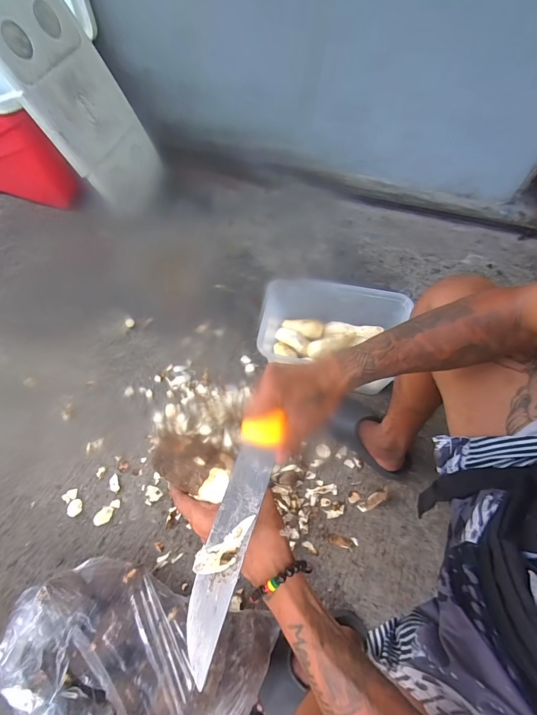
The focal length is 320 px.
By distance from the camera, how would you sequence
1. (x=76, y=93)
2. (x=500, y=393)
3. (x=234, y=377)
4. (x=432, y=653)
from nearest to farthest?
(x=432, y=653)
(x=500, y=393)
(x=234, y=377)
(x=76, y=93)

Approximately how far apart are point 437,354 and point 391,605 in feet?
1.800

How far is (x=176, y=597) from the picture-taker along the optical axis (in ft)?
1.844

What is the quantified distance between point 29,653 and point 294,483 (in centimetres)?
52.9

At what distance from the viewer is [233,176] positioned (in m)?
1.646

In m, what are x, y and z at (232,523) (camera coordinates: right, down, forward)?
(-0.031, 0.140, 0.263)

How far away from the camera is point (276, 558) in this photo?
10.17 inches

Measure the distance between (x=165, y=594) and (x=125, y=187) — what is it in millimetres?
1335

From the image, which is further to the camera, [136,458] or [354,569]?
[136,458]

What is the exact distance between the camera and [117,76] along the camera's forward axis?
136.9cm

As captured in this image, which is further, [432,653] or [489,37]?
[489,37]

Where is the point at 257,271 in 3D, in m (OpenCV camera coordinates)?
(-0.040, -0.307, 1.194)

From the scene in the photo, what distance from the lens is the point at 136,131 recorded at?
1.271 meters

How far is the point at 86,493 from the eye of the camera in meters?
0.729

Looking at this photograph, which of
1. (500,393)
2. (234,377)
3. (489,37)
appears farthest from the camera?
(234,377)

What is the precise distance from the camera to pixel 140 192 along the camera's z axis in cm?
132.0

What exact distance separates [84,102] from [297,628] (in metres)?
1.504

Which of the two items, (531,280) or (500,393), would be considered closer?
(500,393)

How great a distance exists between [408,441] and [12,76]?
143.0 cm

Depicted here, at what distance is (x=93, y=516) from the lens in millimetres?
701

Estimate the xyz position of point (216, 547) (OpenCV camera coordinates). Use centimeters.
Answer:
(-4.1, 15.1, 24.6)

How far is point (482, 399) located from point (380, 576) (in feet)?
1.453

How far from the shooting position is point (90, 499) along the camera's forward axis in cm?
72.2
